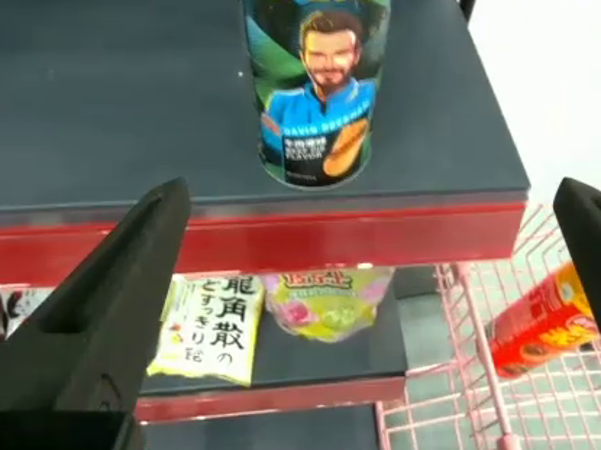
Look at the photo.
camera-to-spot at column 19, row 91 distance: 12.2 inches
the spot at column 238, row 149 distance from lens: 10.8 inches
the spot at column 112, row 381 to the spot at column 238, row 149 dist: 7.9 inches
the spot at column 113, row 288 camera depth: 3.6 inches
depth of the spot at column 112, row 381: 3.4 inches
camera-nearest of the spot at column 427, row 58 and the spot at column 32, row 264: the spot at column 32, row 264
